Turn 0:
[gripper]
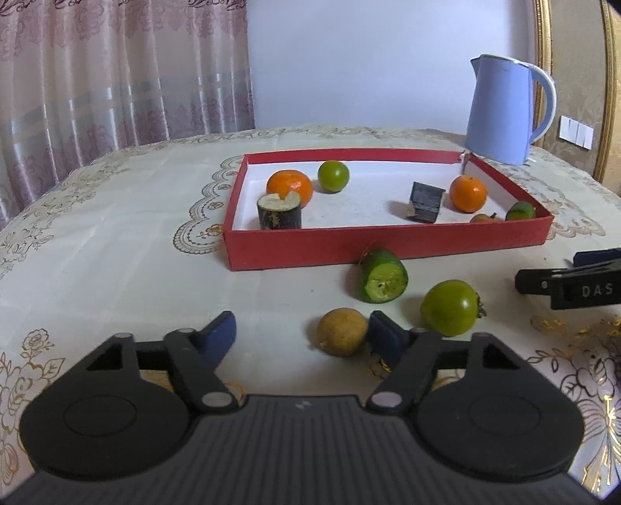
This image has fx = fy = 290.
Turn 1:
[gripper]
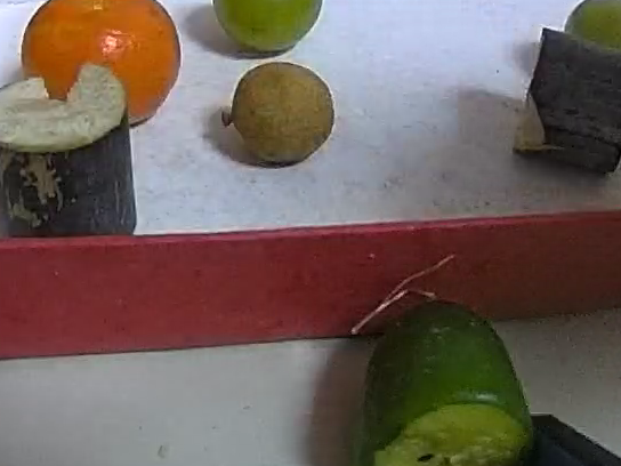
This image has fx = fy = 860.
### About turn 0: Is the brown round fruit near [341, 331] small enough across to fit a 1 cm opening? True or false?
false

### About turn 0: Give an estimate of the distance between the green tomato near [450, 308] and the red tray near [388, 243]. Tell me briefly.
They're about 7.2 cm apart.

